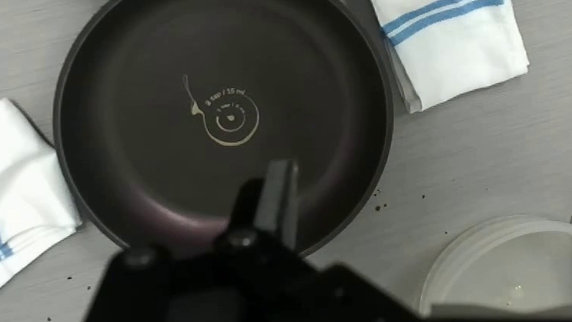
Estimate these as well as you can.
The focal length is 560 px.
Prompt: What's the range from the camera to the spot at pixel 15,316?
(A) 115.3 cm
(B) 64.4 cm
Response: (B) 64.4 cm

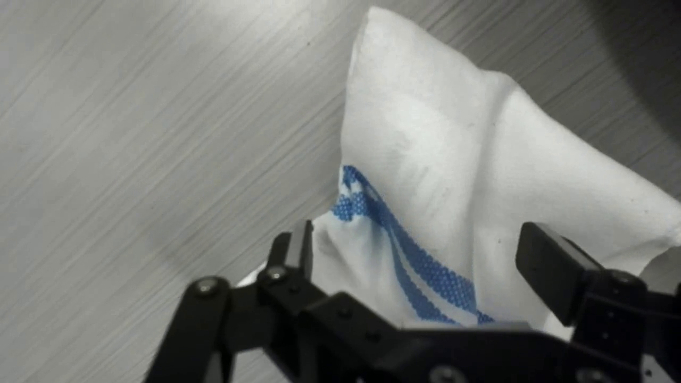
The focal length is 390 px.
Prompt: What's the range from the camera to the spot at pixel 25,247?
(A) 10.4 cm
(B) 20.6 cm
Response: (B) 20.6 cm

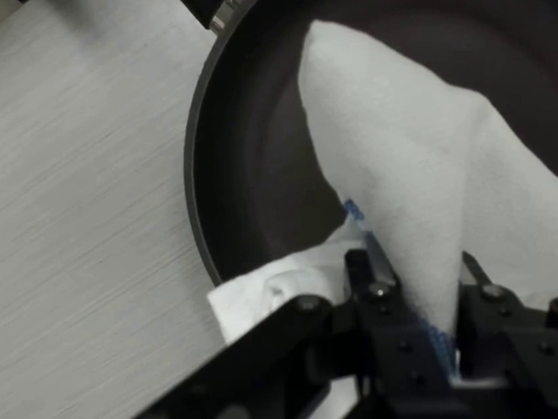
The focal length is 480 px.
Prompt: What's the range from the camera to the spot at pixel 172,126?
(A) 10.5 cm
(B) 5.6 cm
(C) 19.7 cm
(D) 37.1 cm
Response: (D) 37.1 cm

